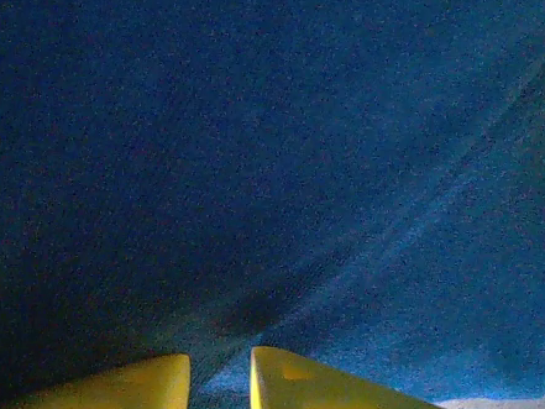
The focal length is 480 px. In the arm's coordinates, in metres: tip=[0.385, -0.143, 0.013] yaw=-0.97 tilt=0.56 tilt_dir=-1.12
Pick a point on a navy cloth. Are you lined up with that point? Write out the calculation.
Navy cloth: at (130, 130)
Where the gripper would land: (199, 352)
Gap right in the image ≈ -0.010 m
Gap up in the image ≈ 0.051 m
Image right, in the arm's axes = (cos(yaw), sin(yaw)) = (cos(-0.97), sin(-0.97)) = (0.565, -0.825)
Image up, in the arm's axes = (-sin(yaw), cos(yaw)) = (0.825, 0.565)
Move = gap right × image right + gap up × image up = -0.010 × (0.565, -0.825) + 0.051 × (0.825, 0.565) = (0.036, 0.037) m
New position = tip + move = (0.385, -0.143) + (0.036, 0.037) = (0.421, -0.106) m
Distance to move = √(0.036² + 0.037²) = 0.052 m
Lined up (within 0.02 m)? 0.052 ≥ 0.02, so no
